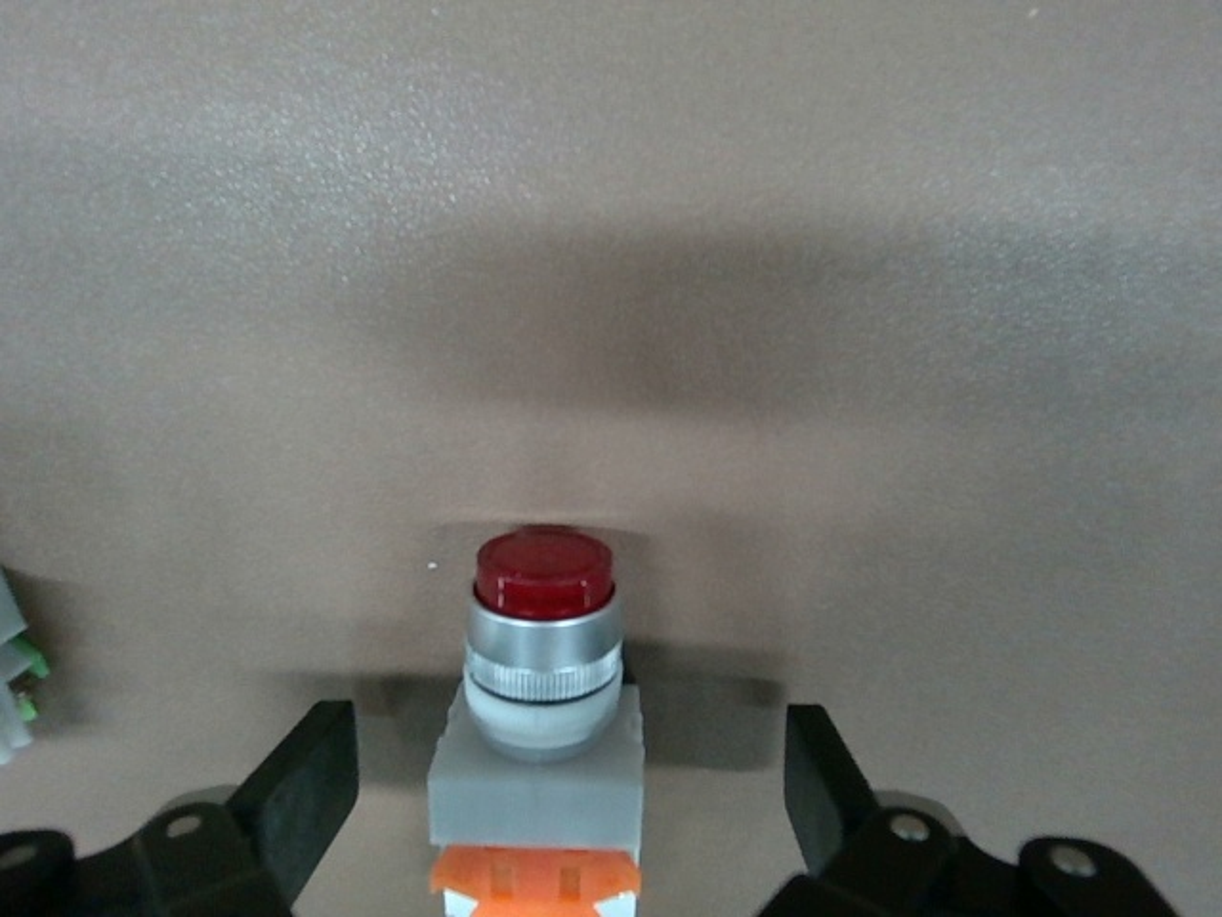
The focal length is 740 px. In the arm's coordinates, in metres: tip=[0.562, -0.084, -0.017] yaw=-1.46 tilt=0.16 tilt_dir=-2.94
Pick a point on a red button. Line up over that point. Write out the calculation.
Red button: at (545, 661)
Spot straight below the gripper: (570, 746)
Error right in the picture: about 0.000 m
Error up in the picture: about 0.041 m
Picture right, in the arm's axes = (cos(yaw), sin(yaw)) = (cos(-1.46), sin(-1.46)) = (0.111, -0.994)
Picture up, in the arm's axes = (-sin(yaw), cos(yaw)) = (0.994, 0.111)
Move = error right * picture right + error up * picture up = 0.000 * (0.111, -0.994) + 0.041 * (0.994, 0.111) = (0.041, 0.005) m
Goal = tip + move = (0.562, -0.084) + (0.041, 0.005) = (0.603, -0.079) m
Distance to move = sqrt(0.041^2 + 0.005^2) = 0.041 m
Lined up already (within 0.02 m)? 0.041 >= 0.02, so no
